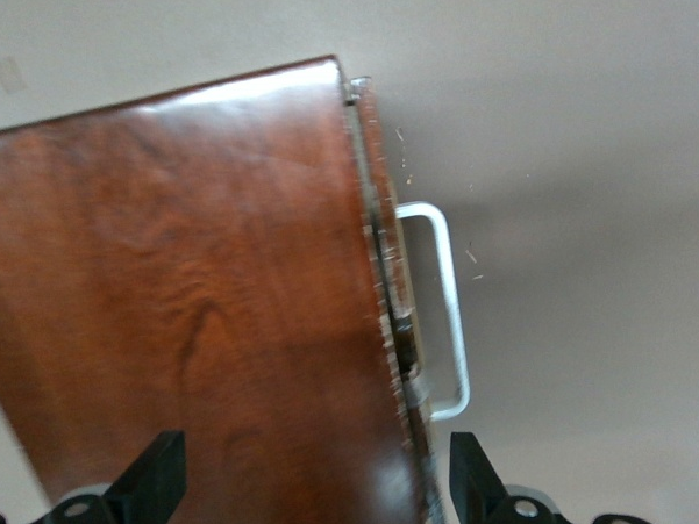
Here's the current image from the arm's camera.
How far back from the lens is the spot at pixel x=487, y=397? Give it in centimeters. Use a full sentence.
From where the picture was taken, the spot at pixel x=487, y=397 is about 50.7 centimeters away.
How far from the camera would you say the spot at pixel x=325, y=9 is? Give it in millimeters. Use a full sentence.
Looking through the camera, the spot at pixel x=325, y=9 is about 403 millimeters away.
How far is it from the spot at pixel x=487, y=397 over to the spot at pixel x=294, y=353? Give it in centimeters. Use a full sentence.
The estimated distance from the spot at pixel x=294, y=353 to the spot at pixel x=487, y=397 is 32.0 centimeters.
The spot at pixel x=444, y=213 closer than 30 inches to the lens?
Yes.
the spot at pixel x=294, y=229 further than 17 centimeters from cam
Yes.
